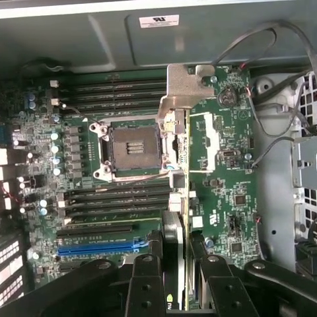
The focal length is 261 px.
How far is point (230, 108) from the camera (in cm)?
31.1
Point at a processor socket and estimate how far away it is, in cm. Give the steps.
Position in the image: (130, 149)
Endpoints: (99, 152), (163, 148)
Apparent size = √((163 − 99)² + (152 − 148)²) = 64 px
Actual size ≈ 7.5 cm
Depth = focal length × actual size ÷ apparent size = 261 × 7.5 ÷ 64 = 30.6 cm
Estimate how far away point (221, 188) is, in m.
0.32
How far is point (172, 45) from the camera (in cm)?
24.7
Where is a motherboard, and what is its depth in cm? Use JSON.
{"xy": [228, 191], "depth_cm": 31.6}
